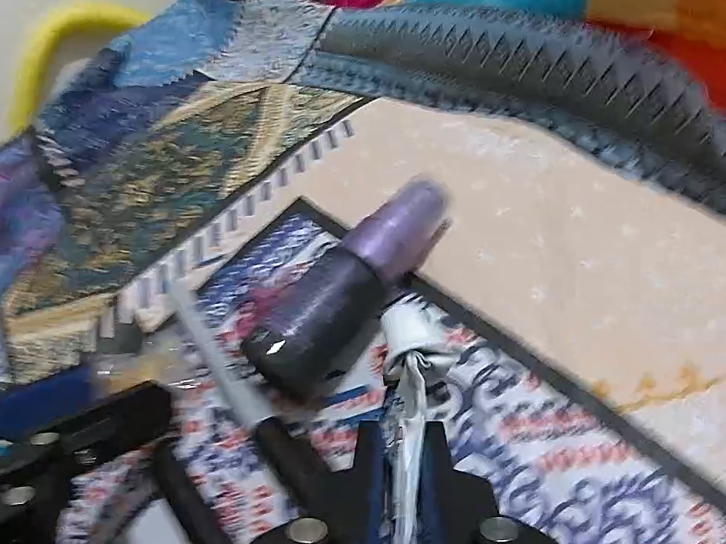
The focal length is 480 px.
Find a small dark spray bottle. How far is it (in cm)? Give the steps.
Pixel: (322, 320)
Endpoints: (321, 257), (383, 307)
Span in the image = √((383 − 321)² + (307 − 257)²) = 80 px
Actual span ≈ 2.4 cm
Depth = focal length × actual span ÷ span in the image = 480 × 2.4 ÷ 80 = 14.4 cm
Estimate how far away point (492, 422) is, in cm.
13.0
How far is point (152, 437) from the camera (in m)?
0.135
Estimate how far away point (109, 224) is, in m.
0.240
